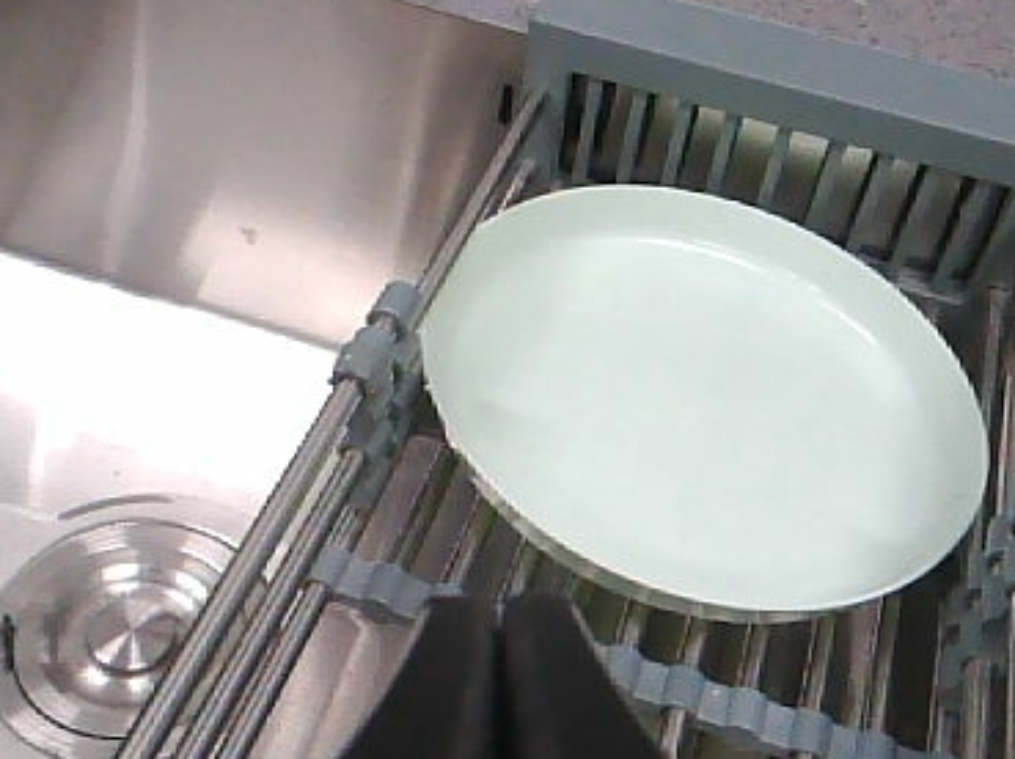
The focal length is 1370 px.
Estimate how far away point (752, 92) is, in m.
0.460
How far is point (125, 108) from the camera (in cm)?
56.0
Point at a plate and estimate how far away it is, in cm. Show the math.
Location: (700, 400)
Opposite edges: (445, 285), (963, 527)
Apparent span = sqrt((963 - 445)**2 + (527 - 285)**2) = 572 px
True span ~ 16.6 cm
Distance from the camera = focal length * true span / apparent span = 1370 * 16.6 / 572 = 39.8 cm
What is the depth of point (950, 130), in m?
0.446
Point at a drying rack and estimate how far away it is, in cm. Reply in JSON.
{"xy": [936, 171], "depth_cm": 46.0}
